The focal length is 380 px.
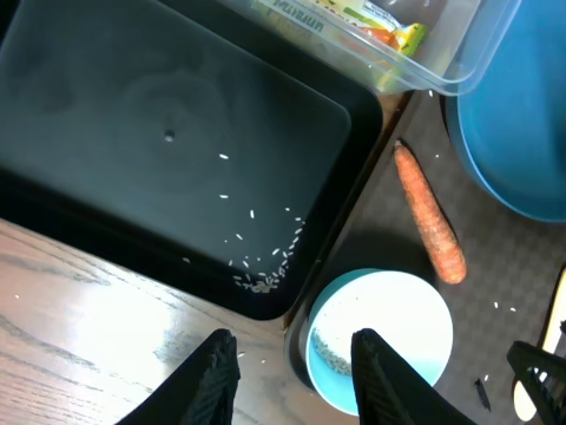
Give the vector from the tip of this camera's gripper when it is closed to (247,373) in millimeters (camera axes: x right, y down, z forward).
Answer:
(-32, 106, 236)

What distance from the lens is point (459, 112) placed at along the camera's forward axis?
27.5 centimetres

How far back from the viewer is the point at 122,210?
0.955 ft

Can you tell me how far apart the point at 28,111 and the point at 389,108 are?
271 mm

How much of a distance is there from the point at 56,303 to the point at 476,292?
0.361 m

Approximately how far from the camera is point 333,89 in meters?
0.293

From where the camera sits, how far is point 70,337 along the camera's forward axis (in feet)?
0.990

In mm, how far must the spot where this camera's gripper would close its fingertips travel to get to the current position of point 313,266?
207

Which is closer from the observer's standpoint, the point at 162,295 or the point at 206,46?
the point at 206,46

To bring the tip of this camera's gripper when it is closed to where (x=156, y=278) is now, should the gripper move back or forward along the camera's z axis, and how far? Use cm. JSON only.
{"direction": "forward", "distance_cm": 17.7}

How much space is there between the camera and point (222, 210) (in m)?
0.303

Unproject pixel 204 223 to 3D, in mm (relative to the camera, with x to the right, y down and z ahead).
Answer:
(-61, 9, 302)

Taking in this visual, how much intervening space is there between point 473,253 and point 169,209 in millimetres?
270

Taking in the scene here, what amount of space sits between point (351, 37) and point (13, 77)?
231mm

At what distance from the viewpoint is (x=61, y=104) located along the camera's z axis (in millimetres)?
273

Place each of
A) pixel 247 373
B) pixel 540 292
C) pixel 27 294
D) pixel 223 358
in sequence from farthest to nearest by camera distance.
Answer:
pixel 540 292 > pixel 247 373 > pixel 27 294 > pixel 223 358

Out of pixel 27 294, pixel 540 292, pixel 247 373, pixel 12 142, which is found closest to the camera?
pixel 12 142

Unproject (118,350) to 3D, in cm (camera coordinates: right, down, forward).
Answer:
(-13.3, 11.1, 31.0)

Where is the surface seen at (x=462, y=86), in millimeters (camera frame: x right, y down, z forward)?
(106, -74, 222)

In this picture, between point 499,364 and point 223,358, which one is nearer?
point 223,358

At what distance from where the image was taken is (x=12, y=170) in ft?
0.899

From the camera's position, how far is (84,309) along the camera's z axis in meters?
0.300

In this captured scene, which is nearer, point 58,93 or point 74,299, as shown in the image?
point 58,93

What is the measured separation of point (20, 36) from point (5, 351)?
232mm

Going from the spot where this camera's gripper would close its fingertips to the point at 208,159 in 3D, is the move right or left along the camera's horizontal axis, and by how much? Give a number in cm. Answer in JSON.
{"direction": "left", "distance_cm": 5.8}

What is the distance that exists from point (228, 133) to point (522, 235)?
285 mm

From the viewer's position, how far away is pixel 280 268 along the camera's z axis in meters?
0.318
